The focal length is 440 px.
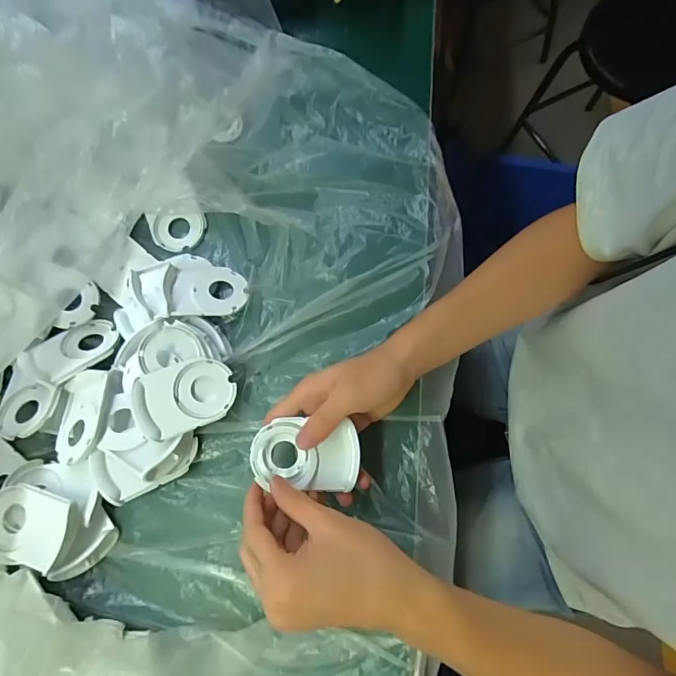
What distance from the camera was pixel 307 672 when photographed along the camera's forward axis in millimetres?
335

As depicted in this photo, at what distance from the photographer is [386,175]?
440mm

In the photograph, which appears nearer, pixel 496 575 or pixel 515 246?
pixel 515 246

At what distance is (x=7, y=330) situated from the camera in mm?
384

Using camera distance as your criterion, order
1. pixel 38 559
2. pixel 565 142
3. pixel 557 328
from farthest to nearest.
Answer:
pixel 565 142 > pixel 557 328 > pixel 38 559

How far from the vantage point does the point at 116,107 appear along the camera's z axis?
1.411 feet

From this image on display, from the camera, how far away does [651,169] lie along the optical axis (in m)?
0.310

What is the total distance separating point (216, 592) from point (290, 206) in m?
0.362

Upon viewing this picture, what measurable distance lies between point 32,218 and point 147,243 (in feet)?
0.336

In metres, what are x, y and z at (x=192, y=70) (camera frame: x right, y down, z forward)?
(-0.134, -0.246, 0.402)

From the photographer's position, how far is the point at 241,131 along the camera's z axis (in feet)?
1.608

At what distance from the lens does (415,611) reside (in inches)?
10.36

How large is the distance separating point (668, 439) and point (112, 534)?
17.61 inches

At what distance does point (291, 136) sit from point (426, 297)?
0.736 ft

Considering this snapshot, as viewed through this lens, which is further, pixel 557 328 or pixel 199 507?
pixel 557 328

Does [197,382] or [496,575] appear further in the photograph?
[496,575]

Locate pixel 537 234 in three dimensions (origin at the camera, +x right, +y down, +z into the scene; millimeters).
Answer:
(179, -93, 394)

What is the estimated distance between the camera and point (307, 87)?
0.466m

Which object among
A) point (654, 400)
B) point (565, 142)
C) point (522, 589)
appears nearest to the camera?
point (654, 400)

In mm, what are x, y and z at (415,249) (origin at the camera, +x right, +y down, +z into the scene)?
(75, -86, 424)

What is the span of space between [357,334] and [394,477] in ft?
0.438

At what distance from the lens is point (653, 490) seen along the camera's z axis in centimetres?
31.6

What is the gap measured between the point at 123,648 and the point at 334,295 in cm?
32.1
